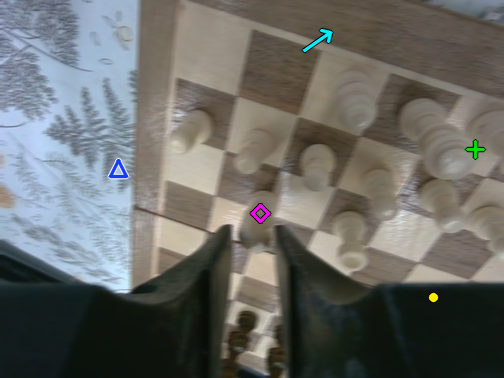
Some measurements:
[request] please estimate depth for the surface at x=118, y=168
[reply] 8.5 in
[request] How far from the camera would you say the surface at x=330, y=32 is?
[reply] 4.9 in
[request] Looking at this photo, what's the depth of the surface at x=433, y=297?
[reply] 1.3 in
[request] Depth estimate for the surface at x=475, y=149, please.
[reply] 3.8 in
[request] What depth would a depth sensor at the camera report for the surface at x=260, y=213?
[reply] 6.1 in
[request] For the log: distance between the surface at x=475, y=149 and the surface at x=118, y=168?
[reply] 8.1 in
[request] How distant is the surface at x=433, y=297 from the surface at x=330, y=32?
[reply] 4.7 in
